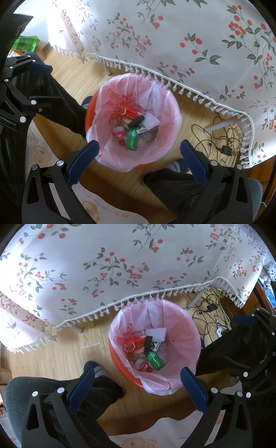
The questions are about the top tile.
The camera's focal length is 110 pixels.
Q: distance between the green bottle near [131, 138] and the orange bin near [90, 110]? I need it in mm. 266 millimetres
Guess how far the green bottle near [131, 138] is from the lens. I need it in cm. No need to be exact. 51 centimetres
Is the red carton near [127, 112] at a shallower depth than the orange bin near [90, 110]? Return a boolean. false
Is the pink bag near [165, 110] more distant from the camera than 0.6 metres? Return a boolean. false
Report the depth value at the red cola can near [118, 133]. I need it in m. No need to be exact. 0.49 metres
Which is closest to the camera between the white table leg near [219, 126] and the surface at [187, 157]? the surface at [187, 157]
